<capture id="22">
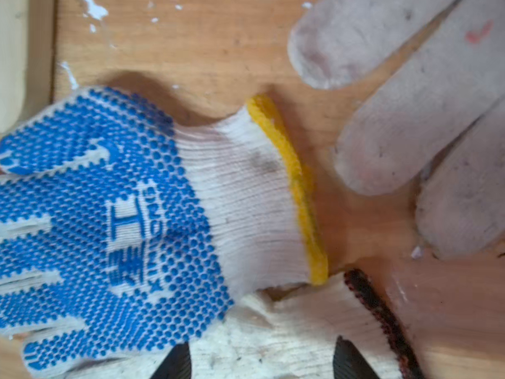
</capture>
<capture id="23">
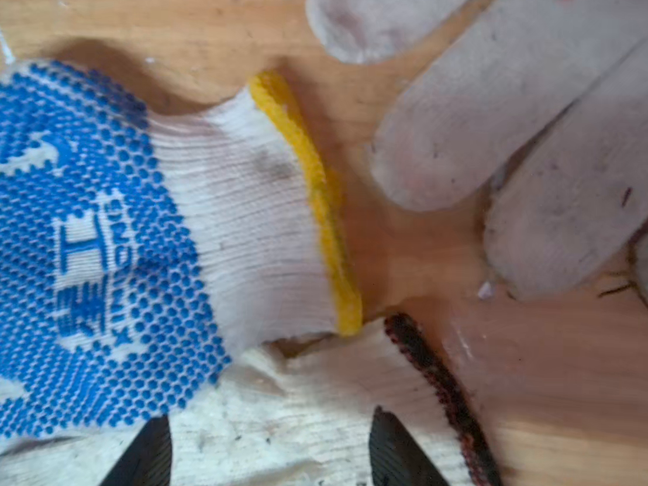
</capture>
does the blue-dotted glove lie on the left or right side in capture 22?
Left.
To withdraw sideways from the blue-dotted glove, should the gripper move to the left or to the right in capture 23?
Right.
